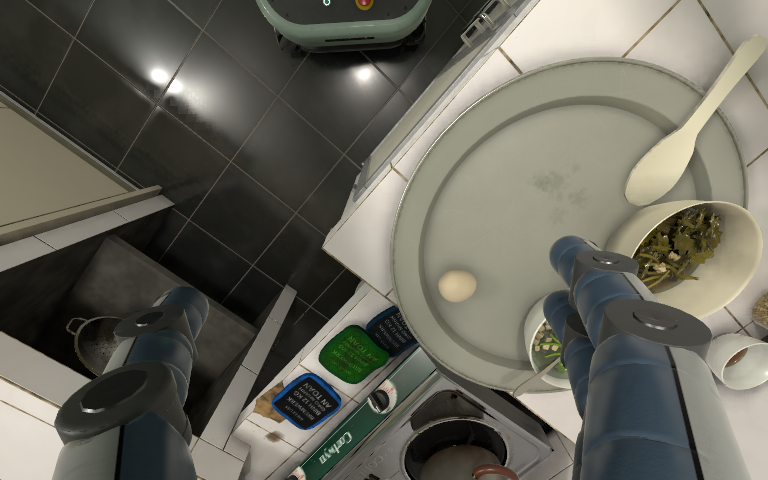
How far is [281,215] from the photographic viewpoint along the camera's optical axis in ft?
4.246

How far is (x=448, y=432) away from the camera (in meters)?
0.656

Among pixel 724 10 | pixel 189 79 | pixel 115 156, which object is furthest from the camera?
pixel 115 156

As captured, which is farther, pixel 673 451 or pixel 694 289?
pixel 694 289

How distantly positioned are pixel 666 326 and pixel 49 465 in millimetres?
996

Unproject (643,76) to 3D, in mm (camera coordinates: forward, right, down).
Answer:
(406, 325, -205)

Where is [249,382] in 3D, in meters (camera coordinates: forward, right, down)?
(0.897, -0.373, 0.395)

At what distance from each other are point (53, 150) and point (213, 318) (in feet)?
2.323

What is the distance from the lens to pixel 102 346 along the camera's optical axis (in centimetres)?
101.2

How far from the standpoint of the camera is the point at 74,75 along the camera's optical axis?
1113 mm

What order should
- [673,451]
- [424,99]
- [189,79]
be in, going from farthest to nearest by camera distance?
1. [189,79]
2. [424,99]
3. [673,451]

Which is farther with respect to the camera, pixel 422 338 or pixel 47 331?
pixel 47 331

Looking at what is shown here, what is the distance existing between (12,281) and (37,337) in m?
0.486

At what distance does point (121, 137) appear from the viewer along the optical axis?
1183 mm

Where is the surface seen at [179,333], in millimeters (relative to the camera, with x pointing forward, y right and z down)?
(98, -62, 28)

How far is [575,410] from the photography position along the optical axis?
614 mm

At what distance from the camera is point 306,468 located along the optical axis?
716 mm

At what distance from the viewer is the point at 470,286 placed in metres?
0.471

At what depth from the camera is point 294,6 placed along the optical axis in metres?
0.844

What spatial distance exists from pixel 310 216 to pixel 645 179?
1071 millimetres

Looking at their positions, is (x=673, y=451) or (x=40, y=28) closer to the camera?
(x=673, y=451)

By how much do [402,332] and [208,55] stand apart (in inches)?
44.33

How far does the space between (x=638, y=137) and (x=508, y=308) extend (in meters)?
0.306
